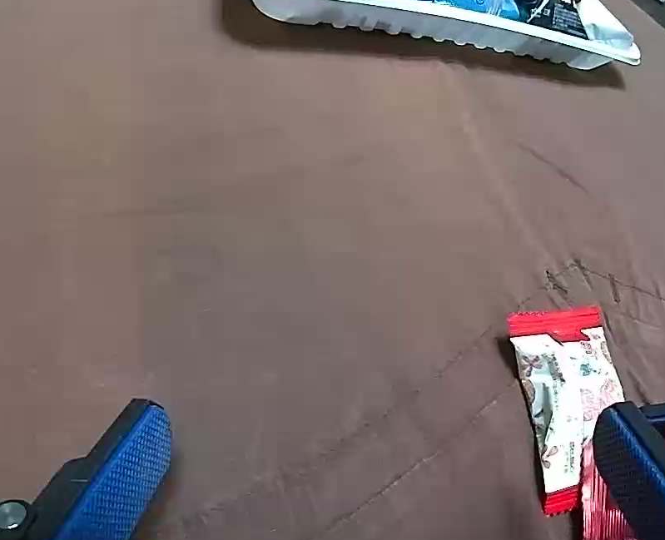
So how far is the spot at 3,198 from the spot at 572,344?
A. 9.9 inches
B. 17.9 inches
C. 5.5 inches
A
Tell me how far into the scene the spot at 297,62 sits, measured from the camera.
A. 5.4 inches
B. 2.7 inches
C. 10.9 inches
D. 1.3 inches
C
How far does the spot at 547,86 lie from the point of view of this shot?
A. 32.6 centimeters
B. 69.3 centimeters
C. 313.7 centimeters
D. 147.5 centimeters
A
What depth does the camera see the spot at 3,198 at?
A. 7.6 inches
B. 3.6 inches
A
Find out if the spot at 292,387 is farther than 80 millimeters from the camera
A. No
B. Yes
B
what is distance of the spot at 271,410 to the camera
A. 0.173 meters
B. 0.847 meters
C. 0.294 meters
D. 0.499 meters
A
